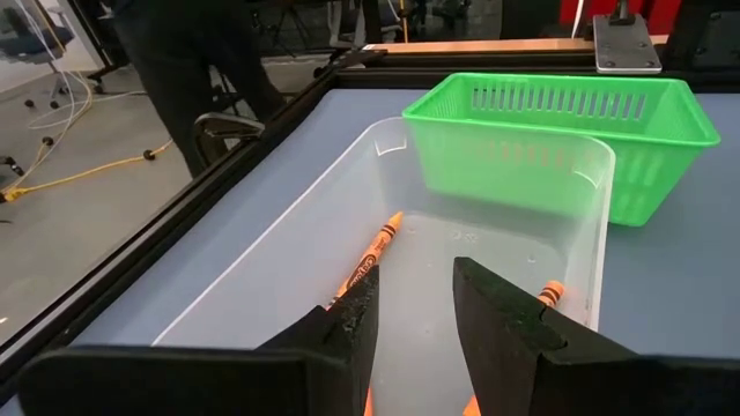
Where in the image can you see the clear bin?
[508,250]

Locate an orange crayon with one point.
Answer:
(369, 260)

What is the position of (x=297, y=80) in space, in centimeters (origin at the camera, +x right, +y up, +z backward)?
(-57.9, 100.7, -286.2)

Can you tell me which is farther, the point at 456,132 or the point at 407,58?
the point at 407,58

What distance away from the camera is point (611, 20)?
44.4 cm

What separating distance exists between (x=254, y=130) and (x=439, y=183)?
0.19 metres

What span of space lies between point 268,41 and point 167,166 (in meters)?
1.84

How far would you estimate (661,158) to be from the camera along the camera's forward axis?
18.2 cm

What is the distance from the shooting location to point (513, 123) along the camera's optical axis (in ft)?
0.99

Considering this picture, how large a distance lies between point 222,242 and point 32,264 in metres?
1.90

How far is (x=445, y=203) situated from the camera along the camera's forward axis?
9.64 inches

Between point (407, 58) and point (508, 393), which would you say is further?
point (407, 58)

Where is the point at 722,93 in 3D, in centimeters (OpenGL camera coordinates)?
(29.4, 10.0, -31.3)

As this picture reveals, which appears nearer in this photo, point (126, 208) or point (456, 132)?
point (456, 132)

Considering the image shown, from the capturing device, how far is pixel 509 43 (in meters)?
0.48

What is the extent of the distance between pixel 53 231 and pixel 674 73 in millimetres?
2281

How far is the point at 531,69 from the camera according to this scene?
387mm

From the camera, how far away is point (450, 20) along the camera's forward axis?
3258mm

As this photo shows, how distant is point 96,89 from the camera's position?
330.4 cm
